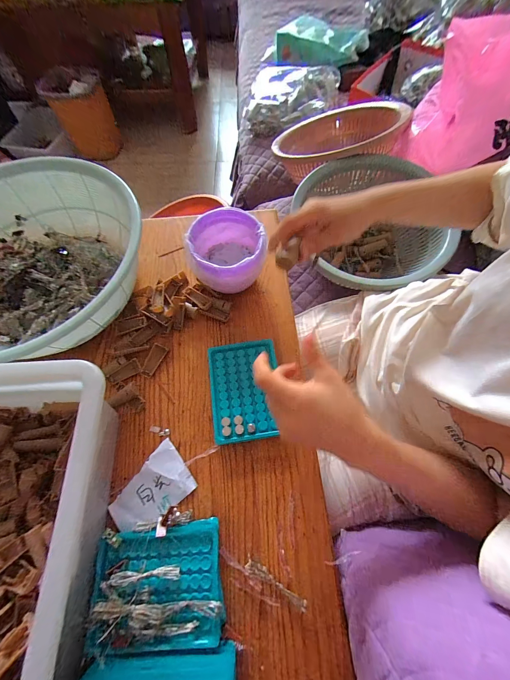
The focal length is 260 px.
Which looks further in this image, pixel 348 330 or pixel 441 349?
pixel 348 330

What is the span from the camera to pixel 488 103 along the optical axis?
1.454 feet

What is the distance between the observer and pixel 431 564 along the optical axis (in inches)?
10.29

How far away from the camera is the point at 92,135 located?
129.8 centimetres

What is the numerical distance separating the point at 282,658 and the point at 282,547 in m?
0.091

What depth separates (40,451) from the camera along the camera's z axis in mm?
316

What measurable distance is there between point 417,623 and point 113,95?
2.016 meters

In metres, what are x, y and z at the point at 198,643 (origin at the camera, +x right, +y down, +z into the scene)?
(-0.054, 0.290, 0.251)

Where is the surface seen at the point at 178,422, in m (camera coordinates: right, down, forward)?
(-0.105, 0.113, 0.361)

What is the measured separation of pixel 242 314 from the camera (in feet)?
1.388

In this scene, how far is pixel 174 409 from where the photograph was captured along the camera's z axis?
36.8 cm

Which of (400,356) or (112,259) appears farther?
(112,259)

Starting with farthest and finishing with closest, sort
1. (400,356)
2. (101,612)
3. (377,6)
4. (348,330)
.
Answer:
(377,6) → (348,330) → (400,356) → (101,612)

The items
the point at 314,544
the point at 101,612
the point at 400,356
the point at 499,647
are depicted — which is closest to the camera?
the point at 499,647

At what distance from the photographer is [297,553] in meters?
0.299

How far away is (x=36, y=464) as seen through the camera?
297 millimetres

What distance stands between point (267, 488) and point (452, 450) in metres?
0.222

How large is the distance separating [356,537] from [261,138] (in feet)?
3.078

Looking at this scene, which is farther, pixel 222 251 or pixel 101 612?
pixel 222 251

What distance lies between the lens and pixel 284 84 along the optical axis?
0.707 meters

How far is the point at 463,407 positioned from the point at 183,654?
349 millimetres

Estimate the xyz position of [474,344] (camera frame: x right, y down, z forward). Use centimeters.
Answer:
(21.0, 0.4, 25.2)

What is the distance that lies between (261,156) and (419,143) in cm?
40.1
